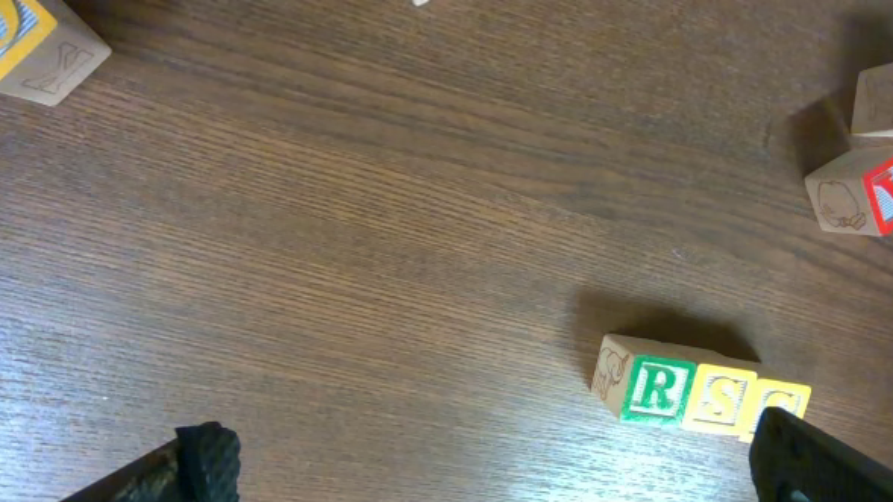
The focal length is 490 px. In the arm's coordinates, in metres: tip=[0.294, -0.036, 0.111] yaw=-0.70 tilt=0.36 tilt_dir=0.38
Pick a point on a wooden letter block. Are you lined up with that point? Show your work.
Wooden letter block: pixel (867, 188)
Where the gripper would land: (428, 313)
Error right in the image ≈ 0.189 m
Error up in the image ≈ 0.056 m
Image right, in the arm's axes = (cos(yaw), sin(yaw)) = (cos(-0.70), sin(-0.70)) = (0.765, -0.644)
Image up, in the arm's axes = (-sin(yaw), cos(yaw)) = (0.644, 0.765)
Move = error right × image right + error up × image up = 0.189 × (0.765, -0.644) + 0.056 × (0.644, 0.765) = (0.181, -0.079) m
Goal = tip + move = (0.294, -0.036) + (0.181, -0.079) = (0.475, -0.115) m
Distance to move = √(0.181² + (-0.079)²) = 0.197 m
Lined up (within 0.02 m)? 0.197 ≥ 0.02, so no
